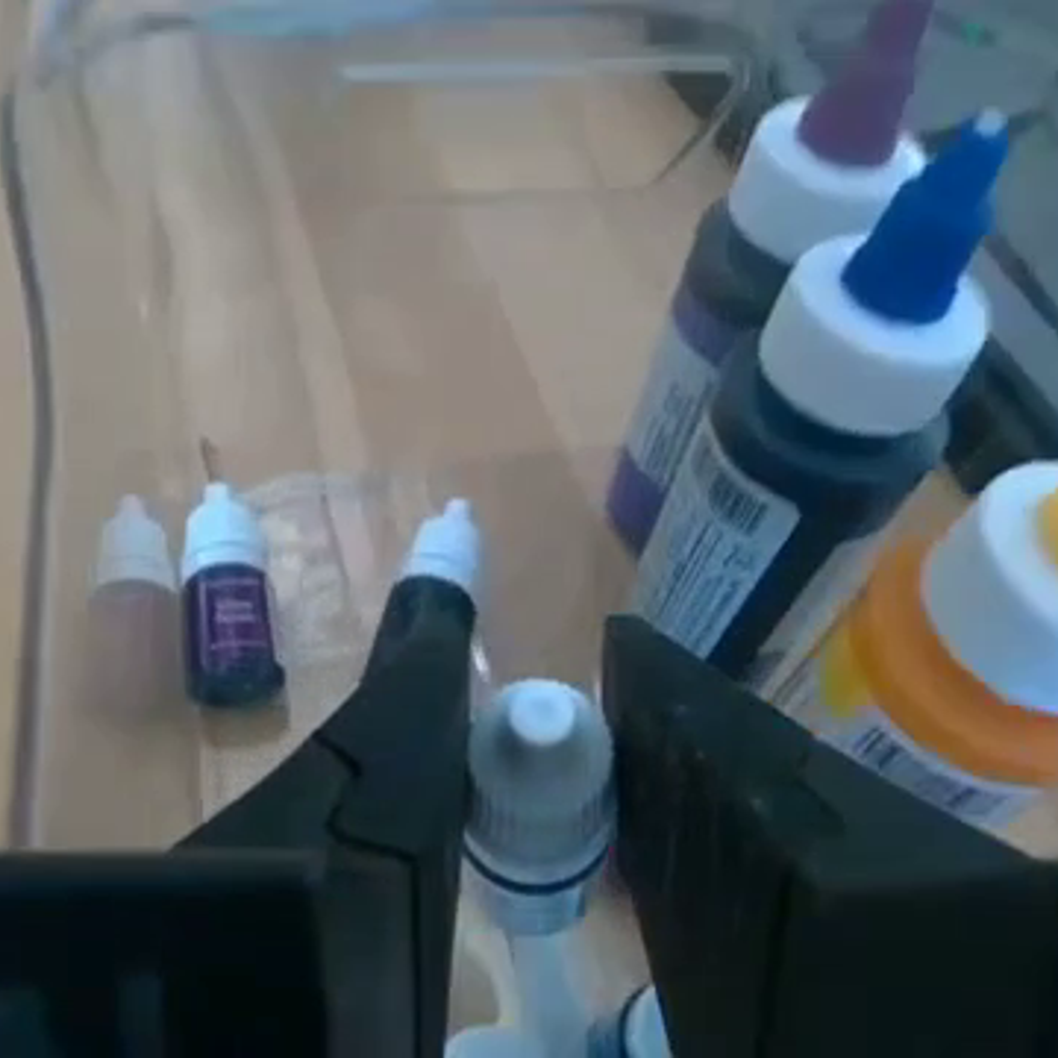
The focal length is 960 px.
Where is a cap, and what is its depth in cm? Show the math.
Position in the image: (133, 542)
Edge pixels: (135, 579), (138, 496)
Size in pixels = sqrt((138 - 135)^2 + (579 - 496)^2) = 83 px
True size ≈ 1.9 cm
Distance from the camera = focal length * true size / size in pixels = 960 * 1.9 / 83 = 22.0 cm
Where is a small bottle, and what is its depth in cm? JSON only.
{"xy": [1015, 633], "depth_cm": 10.7}
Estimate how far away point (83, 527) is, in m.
0.215
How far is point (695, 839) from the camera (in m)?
0.079
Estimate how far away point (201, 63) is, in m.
0.337
